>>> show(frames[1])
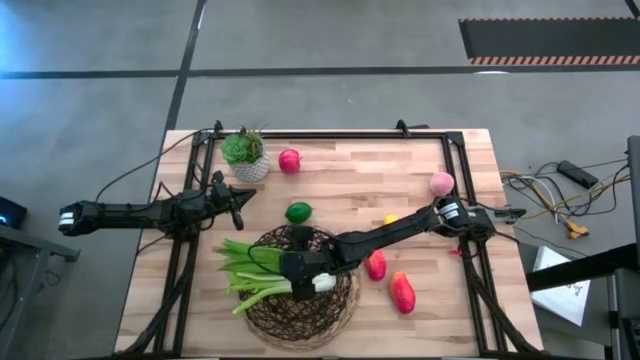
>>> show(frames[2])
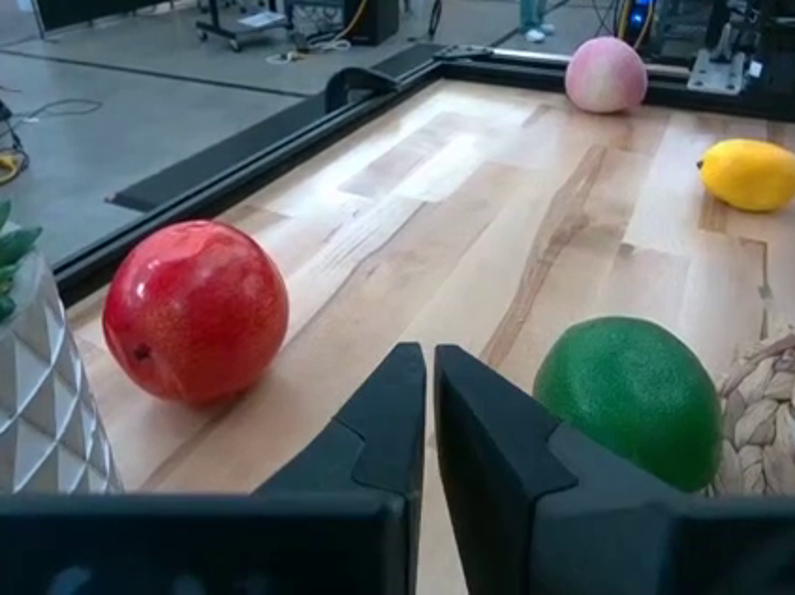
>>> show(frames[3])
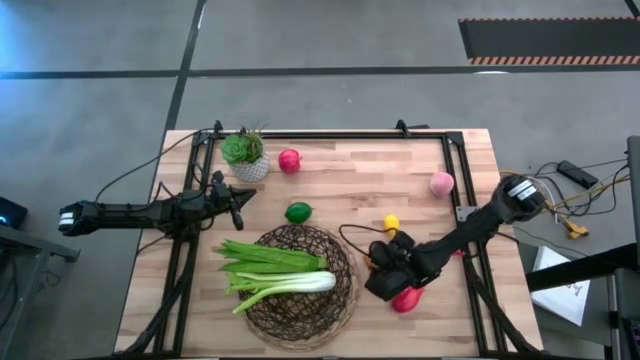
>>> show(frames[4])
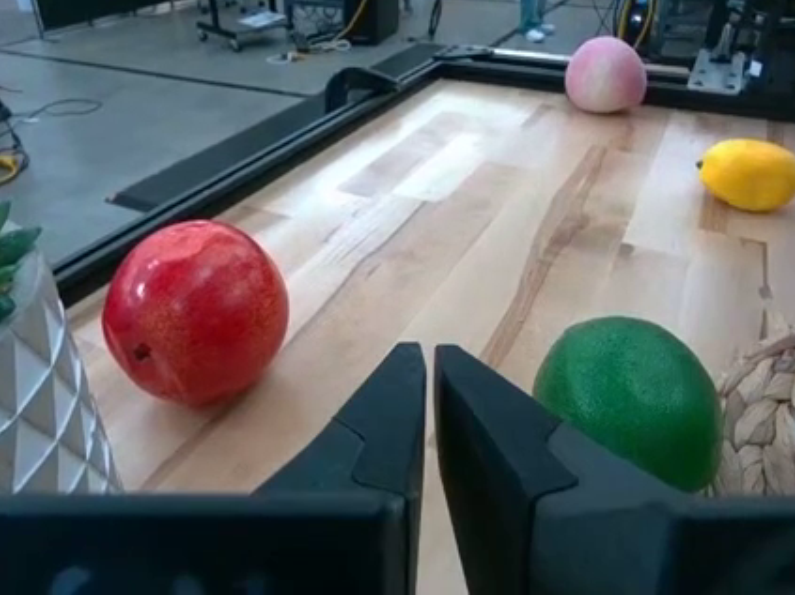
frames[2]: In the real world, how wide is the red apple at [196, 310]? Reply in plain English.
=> Edge to edge, the red apple at [196, 310] spans 3.1 inches.
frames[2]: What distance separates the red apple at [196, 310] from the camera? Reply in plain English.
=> The estimated depth of the red apple at [196, 310] from the camera is 9.8 inches.
